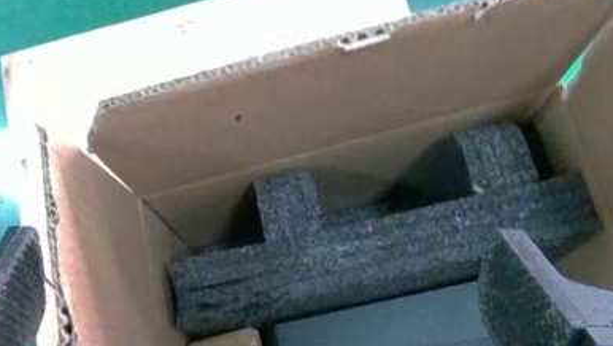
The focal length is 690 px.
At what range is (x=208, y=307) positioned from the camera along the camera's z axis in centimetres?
40.0

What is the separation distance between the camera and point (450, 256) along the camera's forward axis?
40.6cm

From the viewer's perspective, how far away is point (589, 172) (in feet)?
1.337

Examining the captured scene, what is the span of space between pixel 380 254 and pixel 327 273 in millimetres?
32

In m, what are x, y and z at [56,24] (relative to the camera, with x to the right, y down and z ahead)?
(-0.183, -0.109, 0.494)

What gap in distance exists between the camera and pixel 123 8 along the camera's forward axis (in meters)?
0.496

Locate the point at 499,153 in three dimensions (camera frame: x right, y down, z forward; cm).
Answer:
(11.1, -1.1, 42.0)

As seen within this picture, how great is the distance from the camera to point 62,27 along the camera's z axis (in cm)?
49.3

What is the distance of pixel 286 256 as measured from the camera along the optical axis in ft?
1.325

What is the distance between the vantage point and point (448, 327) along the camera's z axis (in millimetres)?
466

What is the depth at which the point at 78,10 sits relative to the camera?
496 mm

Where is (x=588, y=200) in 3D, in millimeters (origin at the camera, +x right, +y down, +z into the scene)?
(158, 17, 411)

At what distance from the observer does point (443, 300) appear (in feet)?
1.527
